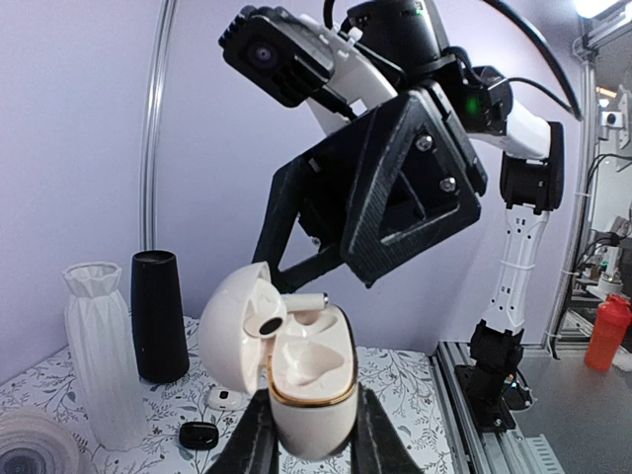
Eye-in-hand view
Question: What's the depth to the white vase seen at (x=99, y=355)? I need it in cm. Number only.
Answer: 29.9

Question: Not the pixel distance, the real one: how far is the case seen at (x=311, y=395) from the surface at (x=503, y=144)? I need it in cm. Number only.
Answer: 35.3

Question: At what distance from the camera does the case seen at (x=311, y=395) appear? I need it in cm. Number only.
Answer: 6.8

